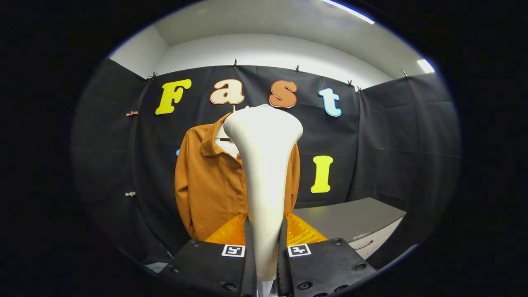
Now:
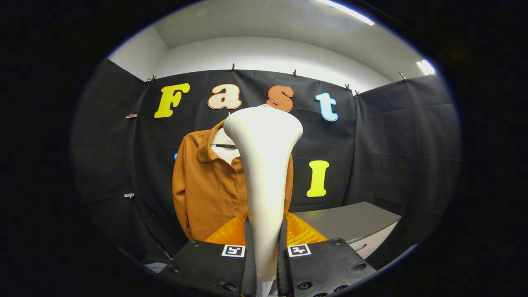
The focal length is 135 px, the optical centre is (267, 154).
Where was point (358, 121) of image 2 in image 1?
[361, 117]
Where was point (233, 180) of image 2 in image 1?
[238, 175]
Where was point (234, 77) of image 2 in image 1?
[236, 72]
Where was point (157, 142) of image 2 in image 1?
[158, 139]
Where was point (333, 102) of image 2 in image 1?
[336, 97]
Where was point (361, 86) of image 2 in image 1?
[363, 82]
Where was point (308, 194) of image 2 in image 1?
[313, 190]
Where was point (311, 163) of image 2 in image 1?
[315, 158]
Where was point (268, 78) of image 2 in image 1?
[271, 73]
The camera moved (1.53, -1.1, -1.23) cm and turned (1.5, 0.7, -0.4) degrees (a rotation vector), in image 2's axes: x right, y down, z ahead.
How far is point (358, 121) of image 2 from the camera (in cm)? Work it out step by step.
In image 1: (361, 117)
Lens distortion: too large to triangulate
Depth ≈ 96.9 cm
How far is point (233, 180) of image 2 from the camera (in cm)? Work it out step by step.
In image 1: (238, 175)
Lens distortion: too large to triangulate
Depth ≈ 42.2 cm
